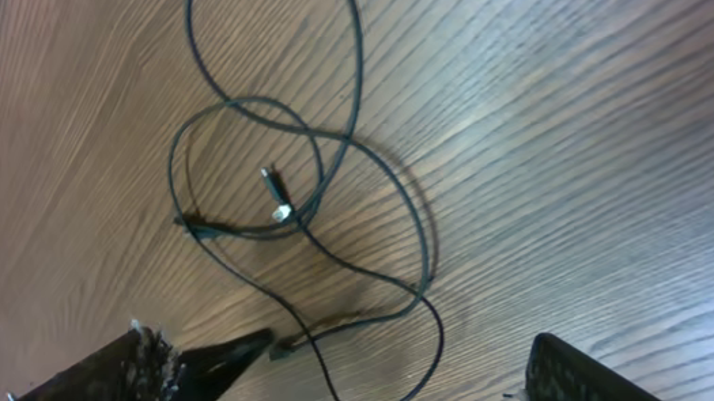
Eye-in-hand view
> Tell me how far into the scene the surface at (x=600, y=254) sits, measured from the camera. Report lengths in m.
0.265
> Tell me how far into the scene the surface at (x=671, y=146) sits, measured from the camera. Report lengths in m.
0.231
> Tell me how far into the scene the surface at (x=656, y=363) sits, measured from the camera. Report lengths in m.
0.272
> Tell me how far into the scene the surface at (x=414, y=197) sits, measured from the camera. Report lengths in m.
0.306
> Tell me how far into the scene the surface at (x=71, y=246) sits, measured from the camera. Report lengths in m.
0.521
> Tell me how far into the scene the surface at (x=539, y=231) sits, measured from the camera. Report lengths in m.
0.276
